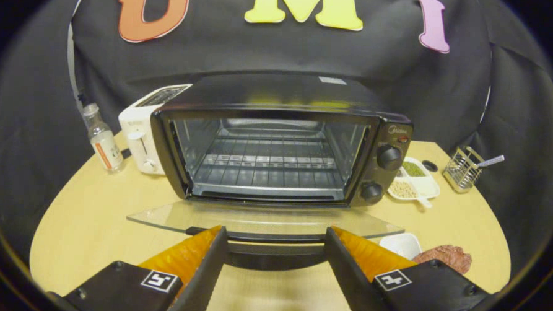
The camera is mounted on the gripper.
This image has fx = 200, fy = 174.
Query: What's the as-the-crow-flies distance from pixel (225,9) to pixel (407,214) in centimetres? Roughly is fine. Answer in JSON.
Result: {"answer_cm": 72}
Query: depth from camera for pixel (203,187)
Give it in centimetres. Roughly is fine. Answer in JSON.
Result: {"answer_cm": 30}
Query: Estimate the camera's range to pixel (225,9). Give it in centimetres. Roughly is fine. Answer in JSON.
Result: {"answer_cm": 39}
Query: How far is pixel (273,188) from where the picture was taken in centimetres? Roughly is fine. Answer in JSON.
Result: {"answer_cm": 31}
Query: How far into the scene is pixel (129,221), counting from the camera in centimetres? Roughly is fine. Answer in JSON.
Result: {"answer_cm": 27}
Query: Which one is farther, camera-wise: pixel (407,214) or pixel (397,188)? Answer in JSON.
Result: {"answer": "pixel (397,188)"}
